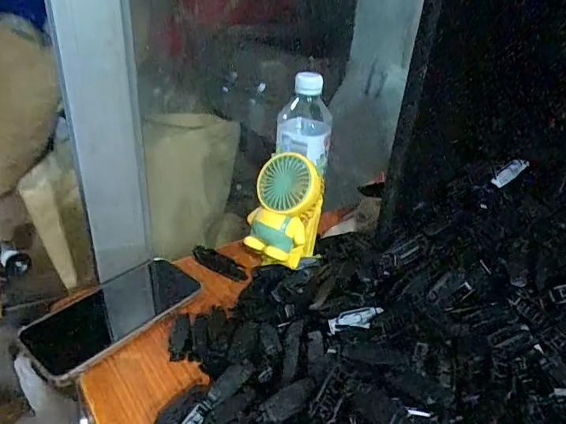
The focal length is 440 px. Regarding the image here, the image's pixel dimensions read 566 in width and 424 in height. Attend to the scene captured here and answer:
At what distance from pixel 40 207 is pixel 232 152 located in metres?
0.38

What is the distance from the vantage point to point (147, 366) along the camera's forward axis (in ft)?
1.31

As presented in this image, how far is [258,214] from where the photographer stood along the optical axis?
1.520 feet

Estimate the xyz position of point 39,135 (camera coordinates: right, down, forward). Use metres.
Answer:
(-0.979, -0.306, 1.777)

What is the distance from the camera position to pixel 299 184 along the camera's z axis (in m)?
0.45

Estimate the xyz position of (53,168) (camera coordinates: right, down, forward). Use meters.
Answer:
(-0.342, -0.065, 0.660)

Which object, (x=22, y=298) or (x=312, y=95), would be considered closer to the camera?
(x=312, y=95)

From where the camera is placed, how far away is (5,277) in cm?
108.6

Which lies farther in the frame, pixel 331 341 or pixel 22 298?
pixel 22 298

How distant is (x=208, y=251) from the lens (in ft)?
1.72

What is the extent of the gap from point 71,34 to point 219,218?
0.53 m

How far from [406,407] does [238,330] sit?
17.3 cm

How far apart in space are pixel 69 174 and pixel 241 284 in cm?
33.6

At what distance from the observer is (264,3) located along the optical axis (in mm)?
427

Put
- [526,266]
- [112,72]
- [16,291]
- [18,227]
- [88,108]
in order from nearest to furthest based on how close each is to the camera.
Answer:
[526,266] < [112,72] < [88,108] < [16,291] < [18,227]

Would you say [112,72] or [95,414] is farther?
[112,72]

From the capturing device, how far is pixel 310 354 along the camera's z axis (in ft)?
1.17

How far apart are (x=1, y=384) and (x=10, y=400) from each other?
9.2 cm

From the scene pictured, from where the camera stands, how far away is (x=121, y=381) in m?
0.38

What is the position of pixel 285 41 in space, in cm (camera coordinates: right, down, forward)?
(0.3, -23.5, 60.8)

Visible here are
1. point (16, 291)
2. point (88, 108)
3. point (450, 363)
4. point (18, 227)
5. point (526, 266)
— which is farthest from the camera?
point (18, 227)

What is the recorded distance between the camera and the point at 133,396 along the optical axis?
0.37m

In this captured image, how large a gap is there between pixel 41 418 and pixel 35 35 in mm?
1290
